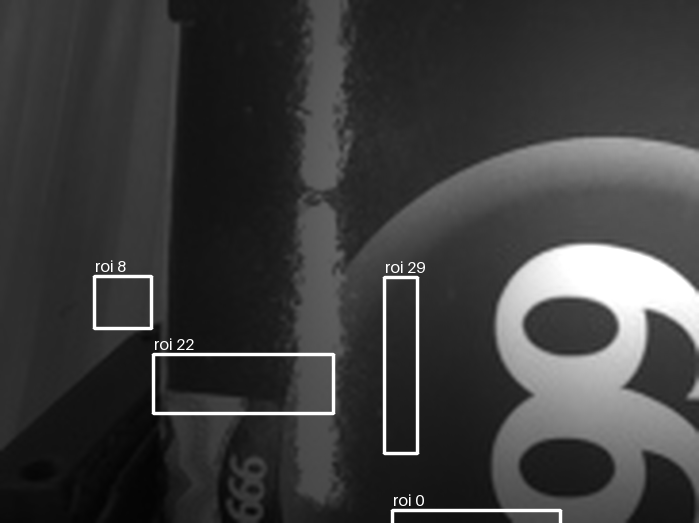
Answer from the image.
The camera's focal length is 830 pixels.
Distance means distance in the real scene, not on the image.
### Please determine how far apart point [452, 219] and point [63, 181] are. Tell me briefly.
Best guess: 16.8 cm.

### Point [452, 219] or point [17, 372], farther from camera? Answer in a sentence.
I think point [17, 372].

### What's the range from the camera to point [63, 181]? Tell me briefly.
22.0 cm, roughly.

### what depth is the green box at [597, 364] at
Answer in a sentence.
Its depth is about 6.9 cm.

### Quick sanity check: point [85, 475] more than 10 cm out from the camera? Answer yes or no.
no

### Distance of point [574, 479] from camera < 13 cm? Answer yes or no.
yes

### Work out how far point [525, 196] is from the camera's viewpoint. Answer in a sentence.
The camera is 7.1 cm from point [525, 196].

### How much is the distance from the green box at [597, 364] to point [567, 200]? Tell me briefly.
Looks like 1.5 cm.

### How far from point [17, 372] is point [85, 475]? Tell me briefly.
Looks like 15.6 cm.

